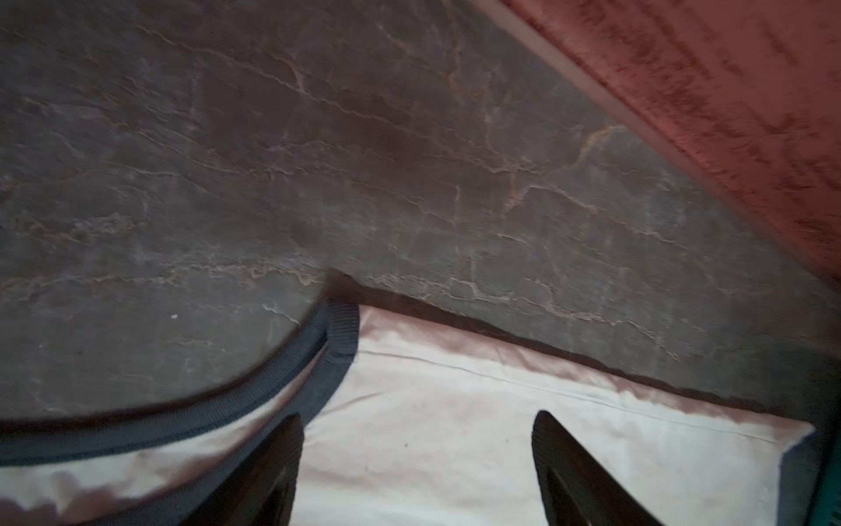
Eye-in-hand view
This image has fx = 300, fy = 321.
Operator: does the gripper's pointing line pass within 4 centimeters of the white cloth seen at <418, 442>
Robot: no
Operator: Question for the scene: gripper goes 13 centimeters ahead in its facing direction — is the white cloth seen at <418, 442> still beyond it?
Robot: no
Operator: How far ahead along the tool axis is the navy-edged strap seen at <197, 415> from the TCP? [centimetres] Leave out the unit.
Robot: 3.7
Operator: Determine the left-right offset of the navy-edged strap seen at <197, 415> from the fingertips. [centimetres]
Robot: left: 10.5
